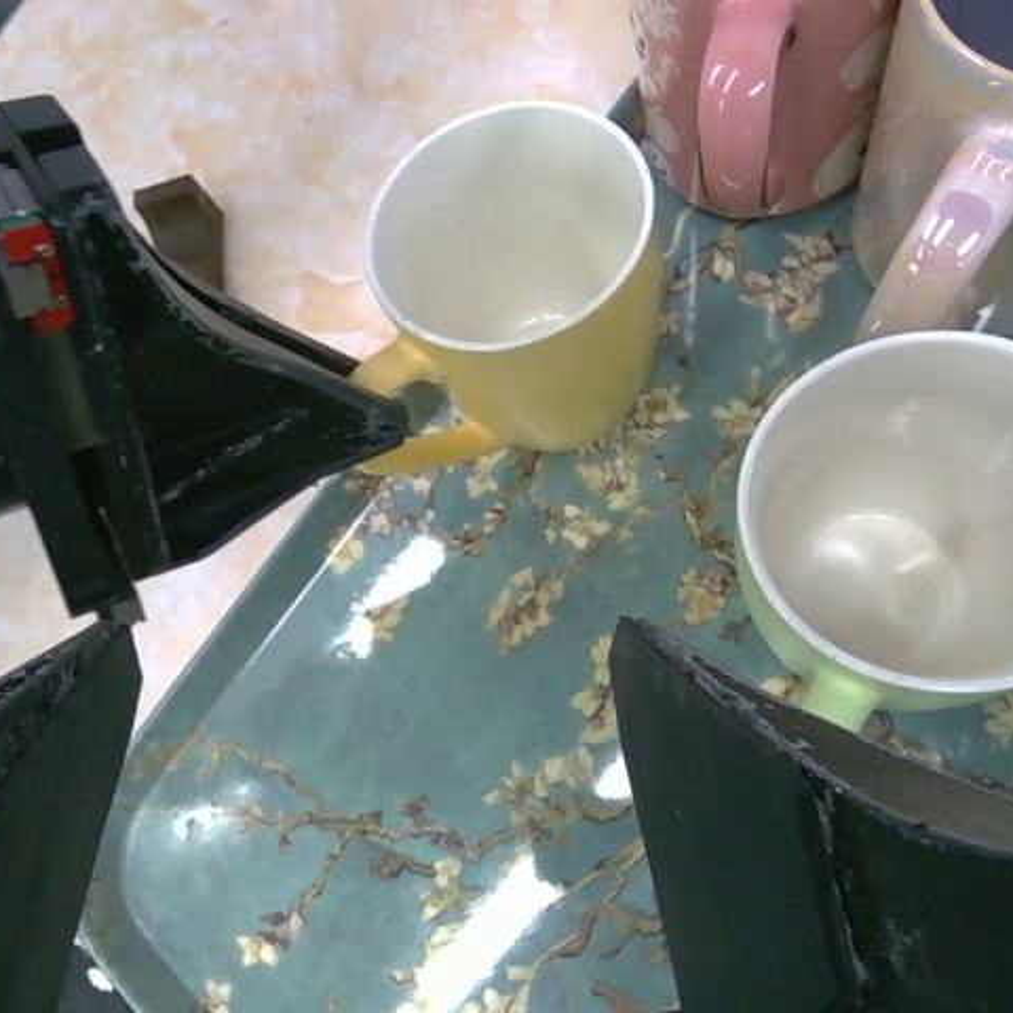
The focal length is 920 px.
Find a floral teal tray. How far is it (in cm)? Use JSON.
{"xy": [452, 824], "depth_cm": 30.8}
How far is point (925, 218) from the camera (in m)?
0.219
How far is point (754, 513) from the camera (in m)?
0.213
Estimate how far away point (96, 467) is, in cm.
19.4
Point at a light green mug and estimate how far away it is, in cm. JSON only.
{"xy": [948, 507], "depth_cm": 26.6}
